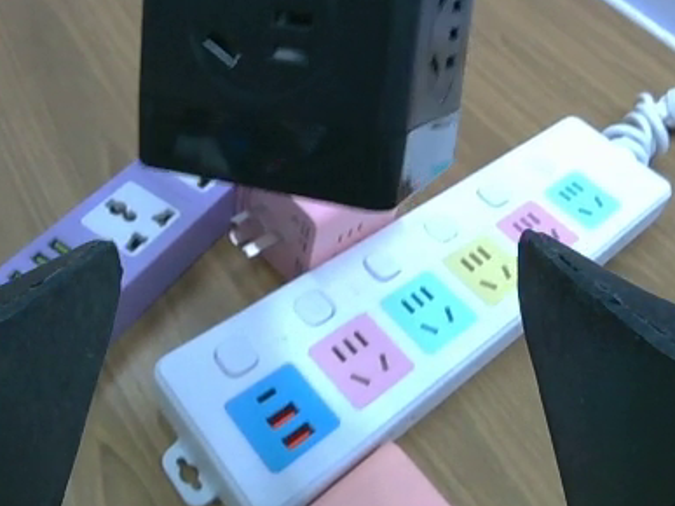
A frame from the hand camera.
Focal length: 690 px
How far forward along the tool axis does the white power strip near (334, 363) sit relative to the gripper's fingertips? Answer in centimeters. Tell me briefly.
4.0 centimeters more.
gripper to the pink adapter near (295, 232): go left or go right? Answer in a sentence.
Pretty sure it's left.
Which way is the white power strip from the fingertips, left or right, and how far? Answer in centimeters. Tell me briefly.
Approximately 0.3 centimeters right.
how far do I still have to push forward to be even with the pink adapter near (295, 232)
Answer in centimeters. Tell me briefly.
Close to 10.0 centimeters.
